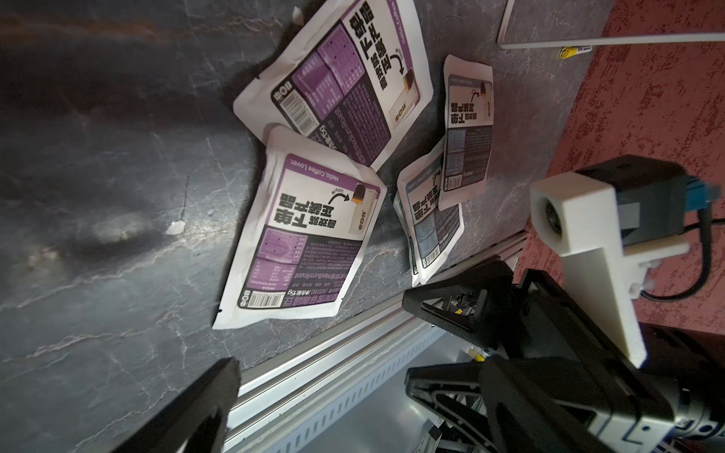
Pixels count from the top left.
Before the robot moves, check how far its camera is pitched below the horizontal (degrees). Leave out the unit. 40
